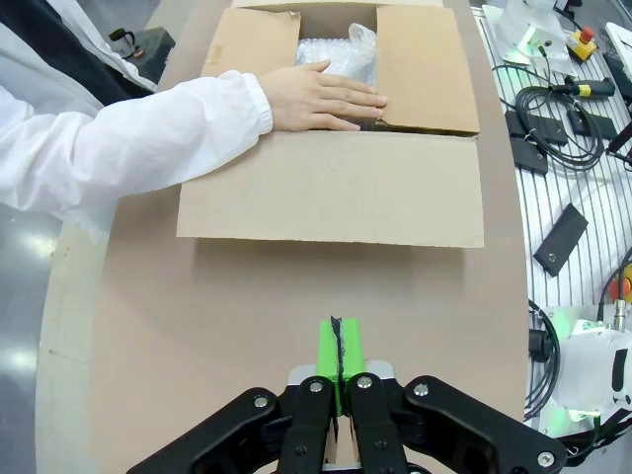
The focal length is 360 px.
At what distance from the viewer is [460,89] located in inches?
15.52

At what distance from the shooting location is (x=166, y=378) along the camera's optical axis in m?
0.41

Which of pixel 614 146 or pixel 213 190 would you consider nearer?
pixel 213 190

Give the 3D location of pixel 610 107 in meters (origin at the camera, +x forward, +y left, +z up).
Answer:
(0.656, -0.778, 0.351)

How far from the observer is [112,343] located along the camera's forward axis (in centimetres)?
43.0

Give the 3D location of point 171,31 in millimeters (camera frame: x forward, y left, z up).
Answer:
(1917, 929, 1361)

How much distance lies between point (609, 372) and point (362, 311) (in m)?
0.37

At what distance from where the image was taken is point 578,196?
0.60m

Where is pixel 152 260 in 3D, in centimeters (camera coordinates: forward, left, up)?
(46.2, 22.4, -2.7)

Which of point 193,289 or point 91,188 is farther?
point 193,289

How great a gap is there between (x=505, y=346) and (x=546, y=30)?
2.485ft

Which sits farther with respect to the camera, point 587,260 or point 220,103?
point 587,260

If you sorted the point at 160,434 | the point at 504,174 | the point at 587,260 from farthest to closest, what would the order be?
the point at 587,260 > the point at 504,174 > the point at 160,434

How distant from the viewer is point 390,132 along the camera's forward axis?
40.6cm

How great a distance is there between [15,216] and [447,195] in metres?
2.28

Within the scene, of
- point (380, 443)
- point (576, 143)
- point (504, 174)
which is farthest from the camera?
point (576, 143)

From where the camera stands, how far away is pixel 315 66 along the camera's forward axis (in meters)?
0.41

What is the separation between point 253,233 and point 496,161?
14.37 inches

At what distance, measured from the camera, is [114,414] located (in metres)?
0.40

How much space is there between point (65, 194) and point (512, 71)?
912 mm

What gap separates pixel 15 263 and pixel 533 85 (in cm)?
238.5

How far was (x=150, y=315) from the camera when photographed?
1.440ft

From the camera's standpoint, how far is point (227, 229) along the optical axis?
0.36 meters
